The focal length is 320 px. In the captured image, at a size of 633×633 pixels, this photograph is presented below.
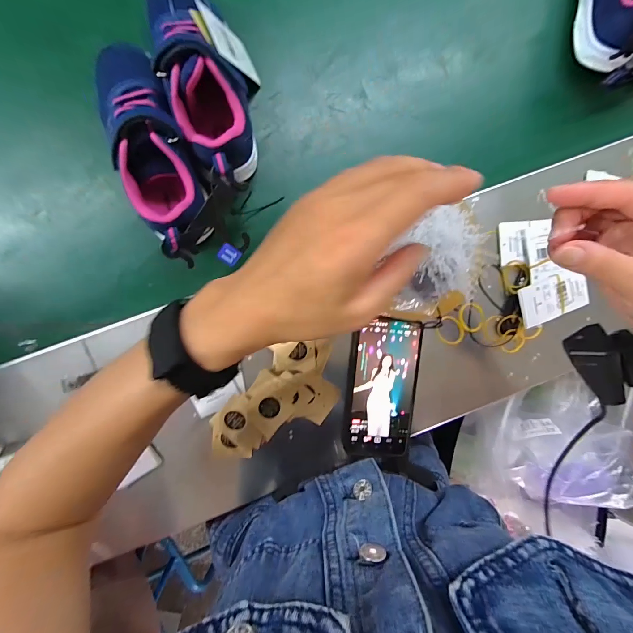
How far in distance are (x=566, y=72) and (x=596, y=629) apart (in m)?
0.53

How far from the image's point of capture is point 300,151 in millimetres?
363

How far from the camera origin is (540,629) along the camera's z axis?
13.9 centimetres

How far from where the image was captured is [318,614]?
0.503 feet

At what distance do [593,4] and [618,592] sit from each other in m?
0.55

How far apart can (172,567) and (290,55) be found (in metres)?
0.93

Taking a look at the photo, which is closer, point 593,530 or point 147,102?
point 147,102

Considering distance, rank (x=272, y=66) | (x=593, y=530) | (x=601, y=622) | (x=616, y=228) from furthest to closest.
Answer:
(x=593, y=530) > (x=272, y=66) > (x=616, y=228) > (x=601, y=622)

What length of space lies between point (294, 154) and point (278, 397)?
0.898 feet

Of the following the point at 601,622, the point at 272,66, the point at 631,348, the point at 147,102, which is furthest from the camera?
the point at 272,66

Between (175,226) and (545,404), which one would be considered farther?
(545,404)

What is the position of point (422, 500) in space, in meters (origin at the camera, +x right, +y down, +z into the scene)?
(0.092, 0.160, 0.276)

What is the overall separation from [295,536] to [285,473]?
15.9cm

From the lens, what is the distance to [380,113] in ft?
1.21

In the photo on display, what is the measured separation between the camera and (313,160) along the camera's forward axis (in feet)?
1.20

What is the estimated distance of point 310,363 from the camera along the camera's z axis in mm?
355

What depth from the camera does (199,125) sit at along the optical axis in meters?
0.32

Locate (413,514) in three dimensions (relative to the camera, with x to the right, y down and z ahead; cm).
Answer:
(8.0, 16.4, 26.3)

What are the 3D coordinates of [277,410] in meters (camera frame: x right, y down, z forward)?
(-0.043, 0.104, 0.348)

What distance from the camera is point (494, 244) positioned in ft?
1.22

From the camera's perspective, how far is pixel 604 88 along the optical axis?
1.316 ft

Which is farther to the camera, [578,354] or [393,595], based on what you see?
[578,354]

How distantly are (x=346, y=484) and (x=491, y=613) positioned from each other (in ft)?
0.46
